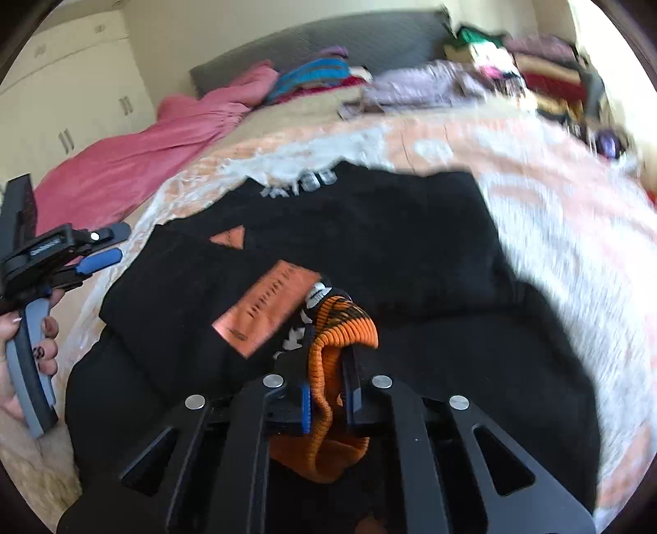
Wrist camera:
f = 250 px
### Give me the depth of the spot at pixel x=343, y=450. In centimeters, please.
Somewhere near 8.1 centimeters.

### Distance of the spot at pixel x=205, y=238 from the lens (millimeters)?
Its depth is about 250 millimeters.

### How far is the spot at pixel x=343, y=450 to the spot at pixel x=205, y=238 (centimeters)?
Straight line: 24.2 centimeters.

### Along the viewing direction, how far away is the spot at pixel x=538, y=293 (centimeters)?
The camera is 11.5 centimeters from the spot at pixel x=538, y=293.

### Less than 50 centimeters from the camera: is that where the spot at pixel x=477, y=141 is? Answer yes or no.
yes

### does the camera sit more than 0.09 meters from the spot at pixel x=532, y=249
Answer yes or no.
yes

